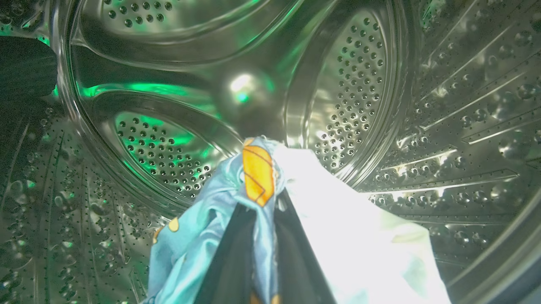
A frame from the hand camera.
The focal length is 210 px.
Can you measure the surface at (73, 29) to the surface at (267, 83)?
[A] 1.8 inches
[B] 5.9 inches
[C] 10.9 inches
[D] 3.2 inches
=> C
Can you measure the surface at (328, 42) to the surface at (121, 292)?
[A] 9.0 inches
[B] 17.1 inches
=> B
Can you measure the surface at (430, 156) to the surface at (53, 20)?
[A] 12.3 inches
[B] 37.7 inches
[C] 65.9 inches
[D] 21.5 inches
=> D
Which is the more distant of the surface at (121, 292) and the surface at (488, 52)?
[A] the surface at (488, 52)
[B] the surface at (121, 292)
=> B
